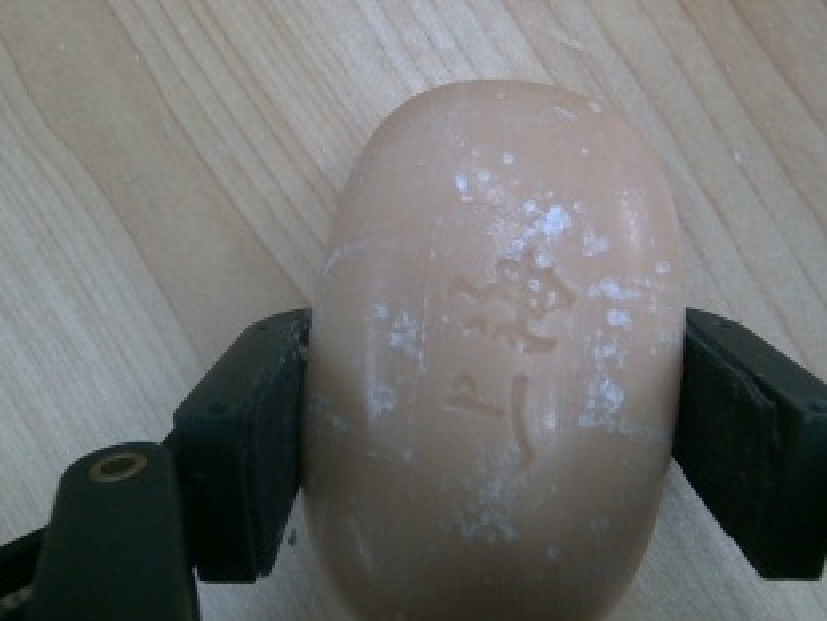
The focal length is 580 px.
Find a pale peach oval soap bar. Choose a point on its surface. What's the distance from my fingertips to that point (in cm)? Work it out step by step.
Where the fingertips would meet: at (487, 353), depth ≈ 11.2 cm
Pale peach oval soap bar: at (494, 339), depth ≈ 7.2 cm
Forward = object depth − fingertip depth = 7.2 − 11.2 = -4.0 cm
Right of the fingertips ≈ -0.2 cm
Down from the fingertips ≈ -0.4 cm
Distance = √(forward² + right² + down²) = √((-4.0)² + (-0.2)² + (-0.4)²) = 4.0 cm
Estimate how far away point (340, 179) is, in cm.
11.1
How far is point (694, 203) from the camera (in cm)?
11.0
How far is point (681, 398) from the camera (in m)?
0.086
